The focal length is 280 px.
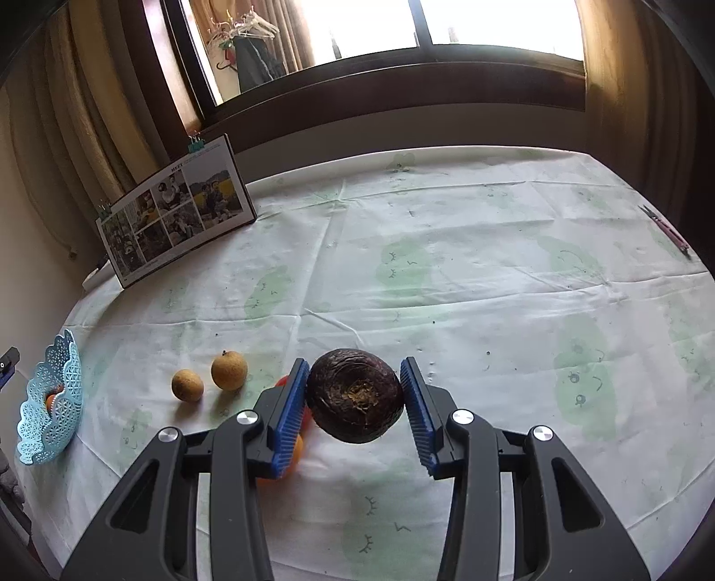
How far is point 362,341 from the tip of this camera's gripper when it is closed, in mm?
54

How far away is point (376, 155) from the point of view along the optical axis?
386mm

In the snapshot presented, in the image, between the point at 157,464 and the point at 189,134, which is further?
the point at 189,134

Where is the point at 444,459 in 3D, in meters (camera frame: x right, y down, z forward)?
(0.024, 0.044, 0.062)

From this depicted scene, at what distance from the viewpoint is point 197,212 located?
0.35 metres

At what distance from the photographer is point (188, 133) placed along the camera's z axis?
0.62 m

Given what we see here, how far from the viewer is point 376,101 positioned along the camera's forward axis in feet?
1.81

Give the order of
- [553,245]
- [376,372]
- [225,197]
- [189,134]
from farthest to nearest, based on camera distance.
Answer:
1. [189,134]
2. [225,197]
3. [553,245]
4. [376,372]

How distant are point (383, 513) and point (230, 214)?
0.40 metres

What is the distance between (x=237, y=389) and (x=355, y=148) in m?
0.64

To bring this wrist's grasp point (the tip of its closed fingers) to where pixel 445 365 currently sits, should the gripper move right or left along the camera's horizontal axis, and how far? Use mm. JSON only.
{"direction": "right", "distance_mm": 53}

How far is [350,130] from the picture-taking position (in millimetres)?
602

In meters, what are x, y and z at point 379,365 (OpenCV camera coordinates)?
(0.010, 0.028, 0.110)

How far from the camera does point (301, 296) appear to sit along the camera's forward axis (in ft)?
0.75

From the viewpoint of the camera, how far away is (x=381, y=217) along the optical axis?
11.35 inches

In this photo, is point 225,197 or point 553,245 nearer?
point 553,245

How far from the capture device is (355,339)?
184mm

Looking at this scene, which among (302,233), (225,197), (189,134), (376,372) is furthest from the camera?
(189,134)

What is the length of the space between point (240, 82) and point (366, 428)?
5.943ft

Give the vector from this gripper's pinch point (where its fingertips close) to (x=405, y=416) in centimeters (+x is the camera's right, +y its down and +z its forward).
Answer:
(2.7, 2.9, 0.9)

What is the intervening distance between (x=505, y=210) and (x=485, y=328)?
15.7cm

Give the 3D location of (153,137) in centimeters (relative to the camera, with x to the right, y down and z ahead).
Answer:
(-64.8, -51.0, 60.1)

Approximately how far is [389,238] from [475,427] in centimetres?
21.0

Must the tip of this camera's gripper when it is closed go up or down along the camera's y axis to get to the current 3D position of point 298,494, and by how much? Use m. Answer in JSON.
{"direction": "down", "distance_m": 0.071}

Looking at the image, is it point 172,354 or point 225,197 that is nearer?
point 172,354

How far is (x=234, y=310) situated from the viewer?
0.24 m

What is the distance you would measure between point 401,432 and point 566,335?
0.12 m
